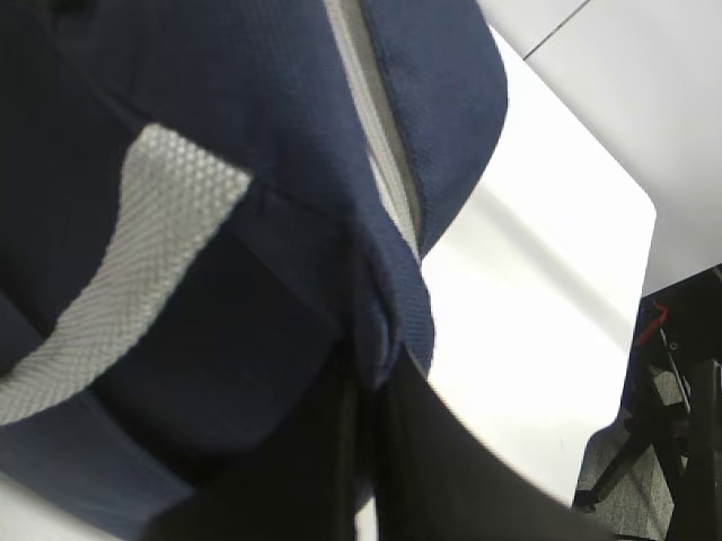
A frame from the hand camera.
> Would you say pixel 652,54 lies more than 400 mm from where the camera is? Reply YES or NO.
YES
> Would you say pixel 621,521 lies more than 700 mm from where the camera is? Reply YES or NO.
YES
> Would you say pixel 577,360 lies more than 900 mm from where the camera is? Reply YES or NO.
NO
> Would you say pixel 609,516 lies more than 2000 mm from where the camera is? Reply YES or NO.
NO
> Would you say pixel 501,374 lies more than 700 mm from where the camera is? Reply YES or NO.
NO
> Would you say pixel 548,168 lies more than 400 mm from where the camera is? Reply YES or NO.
YES
